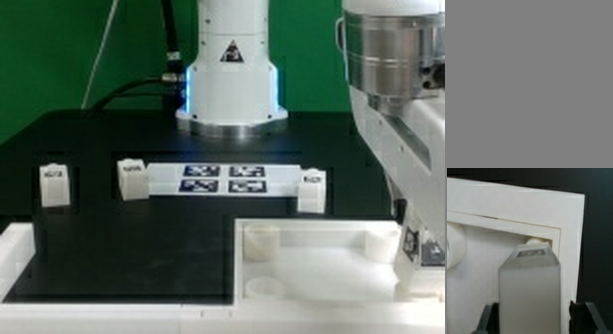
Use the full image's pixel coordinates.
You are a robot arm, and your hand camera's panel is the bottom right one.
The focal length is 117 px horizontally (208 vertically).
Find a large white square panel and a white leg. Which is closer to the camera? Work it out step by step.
Large white square panel: at (491, 264), depth: about 16.3 cm
White leg: at (531, 286), depth: about 7.0 cm
Compare the depths: 7.0 < 16.3
Closer to the camera: white leg
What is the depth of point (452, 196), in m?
0.135
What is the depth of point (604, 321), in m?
0.152
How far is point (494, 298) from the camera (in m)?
0.168
